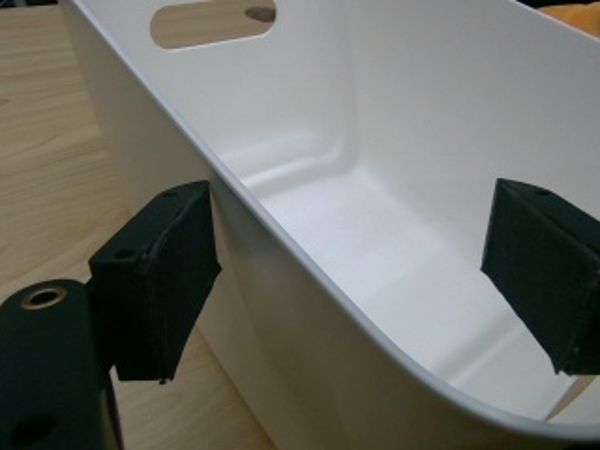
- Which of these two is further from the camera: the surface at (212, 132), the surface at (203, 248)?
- The surface at (212, 132)
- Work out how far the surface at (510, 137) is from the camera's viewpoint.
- Around 23.8 centimeters
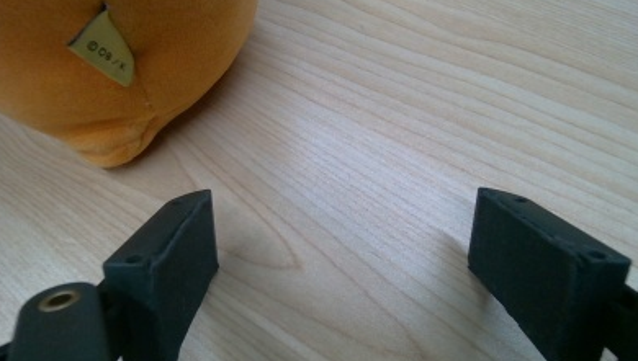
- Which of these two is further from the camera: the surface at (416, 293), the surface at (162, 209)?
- The surface at (416, 293)
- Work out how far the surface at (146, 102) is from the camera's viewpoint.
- Around 10.0 centimeters
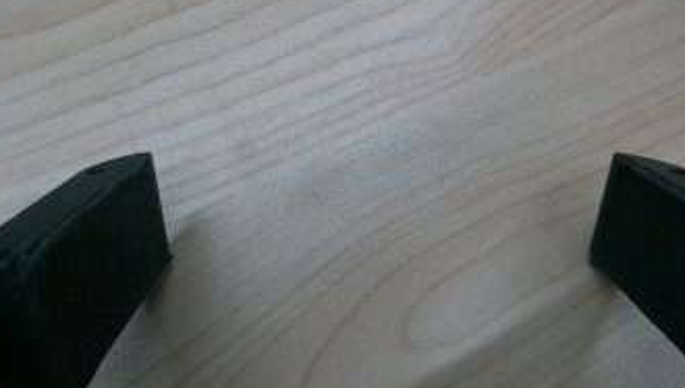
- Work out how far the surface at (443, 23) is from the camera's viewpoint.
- Around 12.1 centimeters
